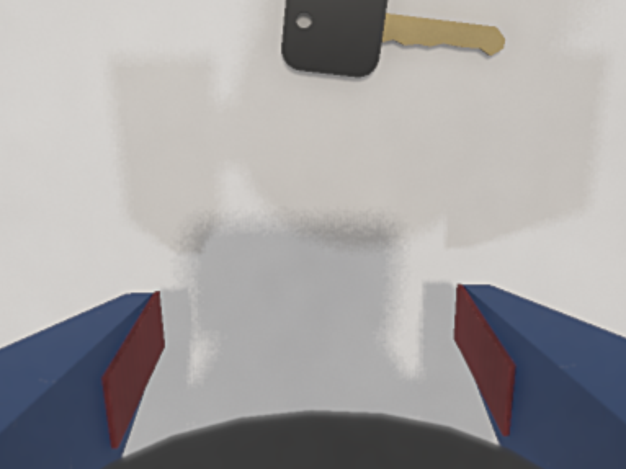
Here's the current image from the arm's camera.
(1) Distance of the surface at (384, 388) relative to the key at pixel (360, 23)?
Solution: Around 0.113 m.
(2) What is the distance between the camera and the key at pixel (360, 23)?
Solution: Around 0.119 m.
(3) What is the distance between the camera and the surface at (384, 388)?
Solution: Around 0.165 m.
